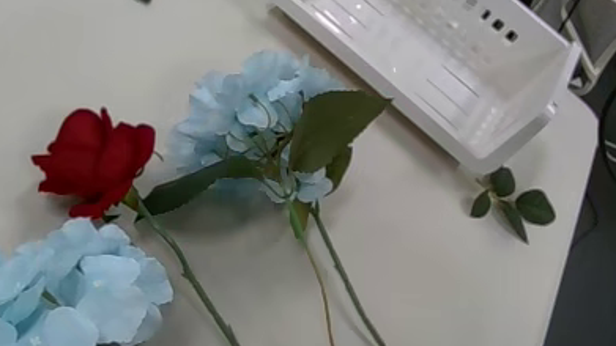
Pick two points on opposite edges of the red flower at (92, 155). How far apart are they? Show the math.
Actual span ~ 6.5 cm
Endpoints: (60, 129), (130, 187)
Span in pixels = sqrt((130 - 60)**2 + (187 - 129)**2) = 91 px
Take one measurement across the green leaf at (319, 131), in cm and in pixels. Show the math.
Actual span ~ 8.0 cm
Endpoints: (290, 161), (359, 92)
Span in pixels = sqrt((359 - 290)**2 + (161 - 92)**2) = 98 px
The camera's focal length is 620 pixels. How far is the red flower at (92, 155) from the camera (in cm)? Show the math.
Depth = focal length * actual span / span in pixels = 620 * 6.5 / 91 = 44.3 cm
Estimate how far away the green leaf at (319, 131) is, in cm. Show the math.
Depth = focal length * actual span / span in pixels = 620 * 8.0 / 98 = 50.6 cm
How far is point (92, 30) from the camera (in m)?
0.61
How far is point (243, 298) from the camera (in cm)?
50.6
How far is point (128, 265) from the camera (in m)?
0.38
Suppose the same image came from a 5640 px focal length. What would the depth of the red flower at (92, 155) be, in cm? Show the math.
Depth = focal length * actual span / span in pixels = 5640 * 6.5 / 91 = 402.9 cm
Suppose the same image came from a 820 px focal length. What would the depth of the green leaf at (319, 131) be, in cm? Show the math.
Depth = focal length * actual span / span in pixels = 820 * 8.0 / 98 = 66.9 cm
